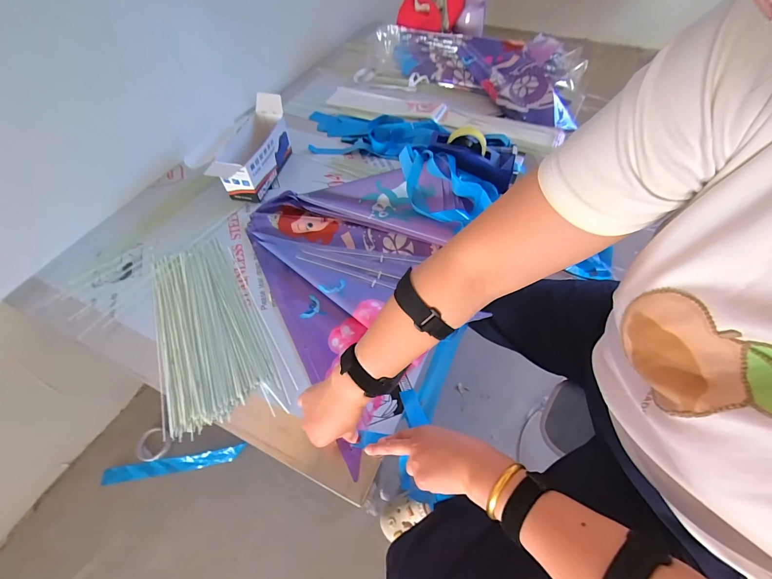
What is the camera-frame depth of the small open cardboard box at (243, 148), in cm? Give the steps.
Edge pixels: (281, 100), (222, 185)
Physical size across the line of sight ≈ 24.8 cm
Size in pixels = √((281 − 222)² + (185 − 100)²) = 103 px
Focal length ≈ 330 px
Distance = focal length × physical size / size in pixels = 330 × 24.8 / 103 = 79.5 cm
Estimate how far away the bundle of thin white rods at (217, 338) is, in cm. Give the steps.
Edge pixels: (178, 252), (227, 420)
Physical size across the line of sight ≈ 31.4 cm
Size in pixels = √((227 − 178)² + (420 − 252)²) = 175 px
Distance = focal length × physical size / size in pixels = 330 × 31.4 / 175 = 59.2 cm
